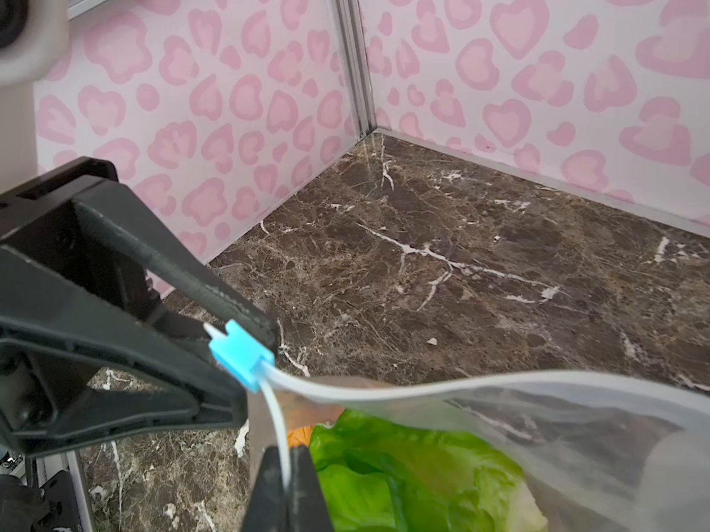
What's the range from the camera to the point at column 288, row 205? about 689 millimeters
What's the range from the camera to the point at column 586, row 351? about 440 millimeters
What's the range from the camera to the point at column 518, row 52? about 550 millimeters
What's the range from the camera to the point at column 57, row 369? about 104 millimeters
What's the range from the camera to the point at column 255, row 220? about 683 millimeters
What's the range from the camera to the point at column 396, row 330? about 490 millimeters
